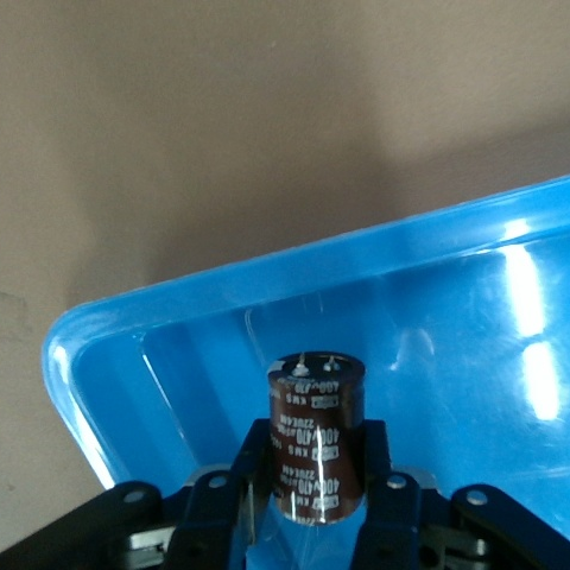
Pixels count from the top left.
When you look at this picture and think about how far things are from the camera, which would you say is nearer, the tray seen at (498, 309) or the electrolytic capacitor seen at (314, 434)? the electrolytic capacitor
